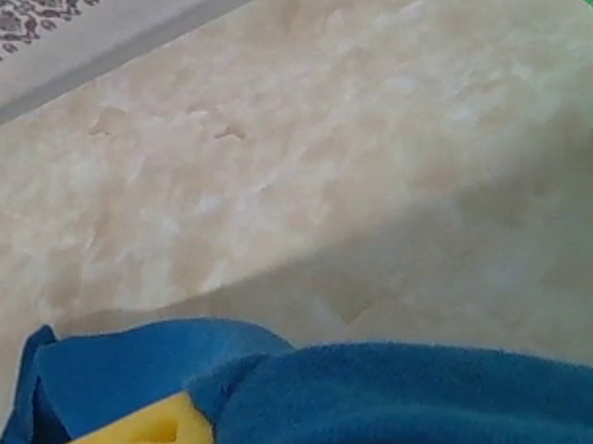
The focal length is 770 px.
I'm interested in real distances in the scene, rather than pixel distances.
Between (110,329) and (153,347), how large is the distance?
0.287 feet

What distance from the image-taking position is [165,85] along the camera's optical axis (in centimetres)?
59.7

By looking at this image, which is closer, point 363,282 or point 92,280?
point 363,282

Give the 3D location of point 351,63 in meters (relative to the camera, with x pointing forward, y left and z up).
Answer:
(0.482, -0.034, 0.100)

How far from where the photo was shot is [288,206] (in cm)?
47.0

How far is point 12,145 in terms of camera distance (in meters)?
0.716

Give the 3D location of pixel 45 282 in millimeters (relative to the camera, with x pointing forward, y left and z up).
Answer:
(594, 196, -48)

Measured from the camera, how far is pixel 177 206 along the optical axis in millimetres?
533

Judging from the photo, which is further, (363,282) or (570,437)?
(363,282)

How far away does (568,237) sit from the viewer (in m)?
0.360

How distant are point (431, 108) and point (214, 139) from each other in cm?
16.8

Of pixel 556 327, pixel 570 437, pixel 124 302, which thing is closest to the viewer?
pixel 570 437

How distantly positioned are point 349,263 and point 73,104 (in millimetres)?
362

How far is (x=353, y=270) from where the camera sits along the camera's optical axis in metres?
0.423

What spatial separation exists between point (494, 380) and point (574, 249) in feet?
0.922

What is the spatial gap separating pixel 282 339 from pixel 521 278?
0.135m

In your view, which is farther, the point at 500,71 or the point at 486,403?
the point at 500,71

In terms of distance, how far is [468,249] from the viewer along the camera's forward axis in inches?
15.25

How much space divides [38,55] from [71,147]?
5.08 inches

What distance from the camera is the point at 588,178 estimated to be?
0.364 meters

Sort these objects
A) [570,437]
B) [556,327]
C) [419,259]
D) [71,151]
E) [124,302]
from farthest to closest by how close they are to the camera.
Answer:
[71,151], [124,302], [419,259], [556,327], [570,437]

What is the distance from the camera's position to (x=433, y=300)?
0.388 m

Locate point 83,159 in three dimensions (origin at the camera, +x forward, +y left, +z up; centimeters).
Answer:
(62.7, 17.8, 5.2)
